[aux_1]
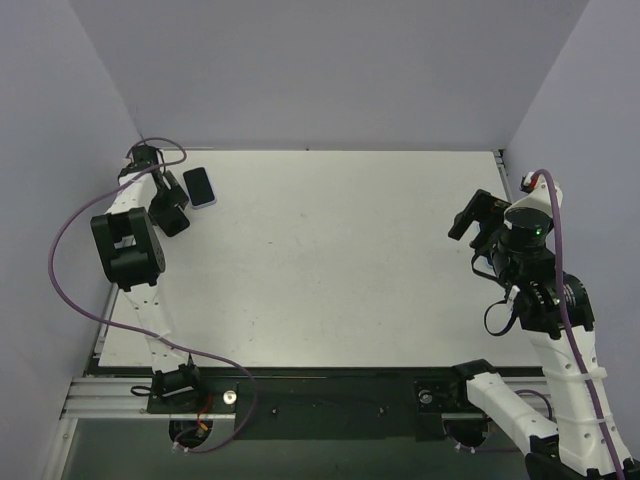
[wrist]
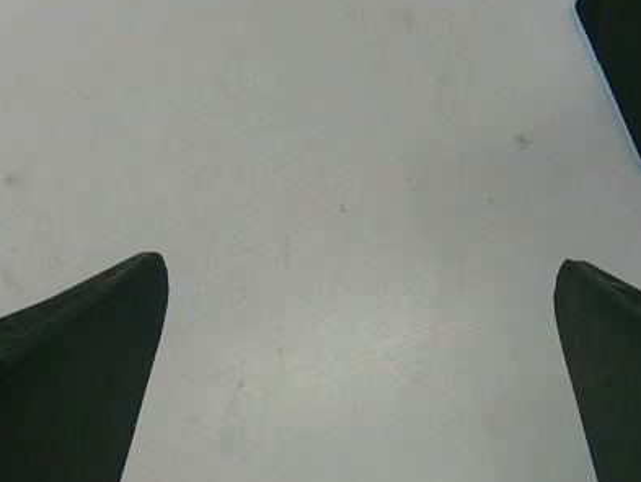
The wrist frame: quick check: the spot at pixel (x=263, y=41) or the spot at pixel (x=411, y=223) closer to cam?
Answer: the spot at pixel (x=411, y=223)
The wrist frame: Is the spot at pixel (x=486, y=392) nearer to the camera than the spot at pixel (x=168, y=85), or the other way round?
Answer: the spot at pixel (x=486, y=392)
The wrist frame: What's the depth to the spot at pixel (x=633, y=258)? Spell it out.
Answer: four hundred twenty-one millimetres
